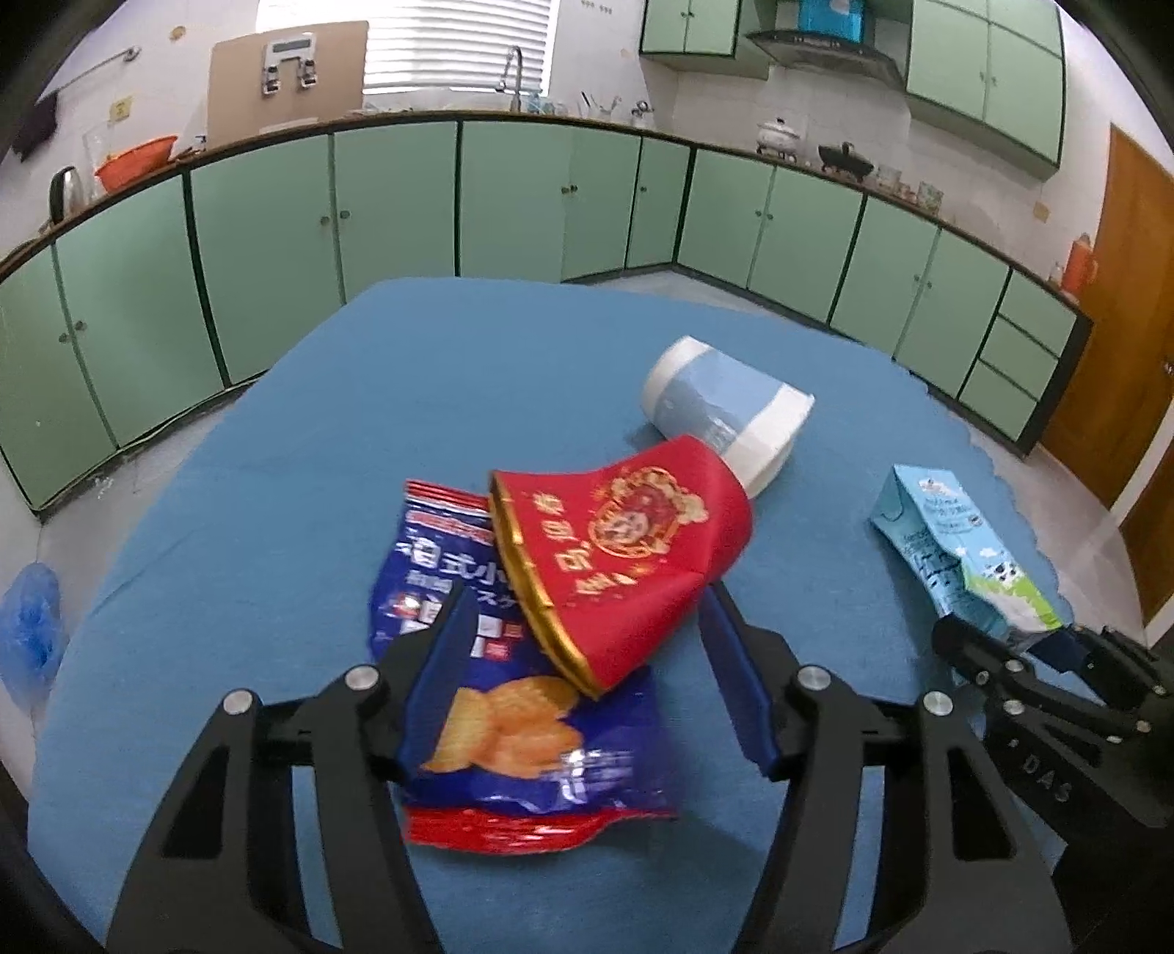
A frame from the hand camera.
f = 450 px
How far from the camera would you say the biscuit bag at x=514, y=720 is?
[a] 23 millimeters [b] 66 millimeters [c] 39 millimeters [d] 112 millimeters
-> [d]
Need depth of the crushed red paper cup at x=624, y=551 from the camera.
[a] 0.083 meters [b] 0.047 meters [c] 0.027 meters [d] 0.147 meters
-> [d]
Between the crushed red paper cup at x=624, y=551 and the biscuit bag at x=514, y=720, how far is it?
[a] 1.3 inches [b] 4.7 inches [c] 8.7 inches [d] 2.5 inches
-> [d]
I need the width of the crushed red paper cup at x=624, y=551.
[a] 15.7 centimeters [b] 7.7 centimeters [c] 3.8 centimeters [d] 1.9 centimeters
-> [b]
